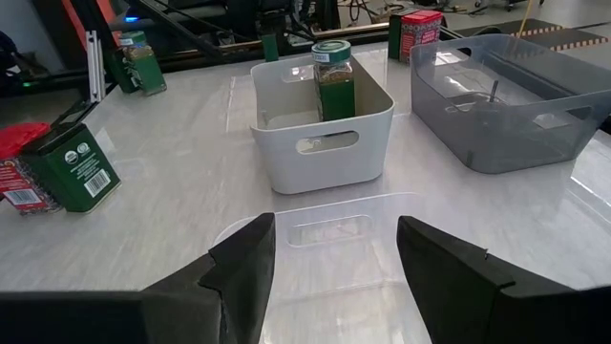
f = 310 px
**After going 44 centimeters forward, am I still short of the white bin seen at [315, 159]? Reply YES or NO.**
NO

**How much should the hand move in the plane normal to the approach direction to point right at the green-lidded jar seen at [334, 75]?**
right by 0.021 meters, up by 0.036 meters

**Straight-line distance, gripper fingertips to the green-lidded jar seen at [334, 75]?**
0.278 meters

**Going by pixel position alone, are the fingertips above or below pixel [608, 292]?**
above

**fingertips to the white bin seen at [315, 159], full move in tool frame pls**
left by 0.002 meters, down by 0.037 meters, forward by 0.190 meters

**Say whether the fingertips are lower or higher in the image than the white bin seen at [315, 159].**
lower

